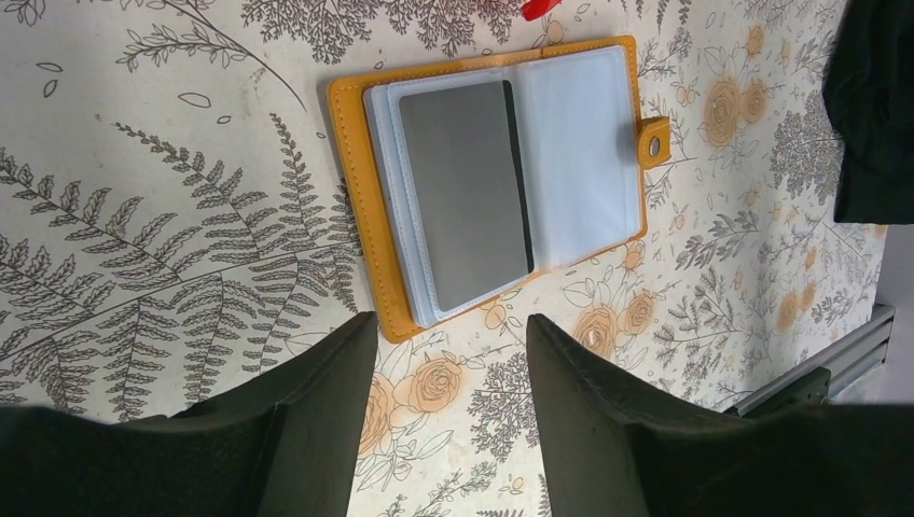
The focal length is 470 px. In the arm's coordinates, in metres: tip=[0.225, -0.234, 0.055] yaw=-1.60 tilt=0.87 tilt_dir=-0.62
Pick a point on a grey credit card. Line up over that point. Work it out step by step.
Grey credit card: at (458, 119)
Spot straight below the gripper: (393, 293)
Gap right in the picture: about 0.025 m
Gap up in the picture: about 0.068 m
Picture right, in the arm's axes = (cos(yaw), sin(yaw)) = (cos(-1.60), sin(-1.60)) = (-0.029, -1.000)
Picture up, in the arm's axes = (-sin(yaw), cos(yaw)) = (1.000, -0.029)
Move = gap right * picture right + gap up * picture up = 0.025 * (-0.029, -1.000) + 0.068 * (1.000, -0.029) = (0.067, -0.027) m
Target = tip + move = (0.225, -0.234) + (0.067, -0.027) = (0.292, -0.261) m
Length of the move = sqrt(0.067^2 + (-0.027)^2) = 0.072 m
Lined up before moving (within 0.02 m)? 0.072 >= 0.02, so no
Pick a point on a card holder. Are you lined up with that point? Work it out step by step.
Card holder: at (566, 148)
Spot straight below the gripper: (393, 293)
Gap right in the picture: about 0.078 m
Gap up in the picture: about 0.058 m
Picture right, in the arm's axes = (cos(yaw), sin(yaw)) = (cos(-1.60), sin(-1.60)) = (-0.029, -1.000)
Picture up, in the arm's axes = (-sin(yaw), cos(yaw)) = (1.000, -0.029)
Move = gap right * picture right + gap up * picture up = 0.078 * (-0.029, -1.000) + 0.058 * (1.000, -0.029) = (0.056, -0.080) m
Target = tip + move = (0.225, -0.234) + (0.056, -0.080) = (0.281, -0.314) m
Length of the move = sqrt(0.056^2 + (-0.080)^2) = 0.098 m
Lined up (within 0.02 m)? 0.098 >= 0.02, so no
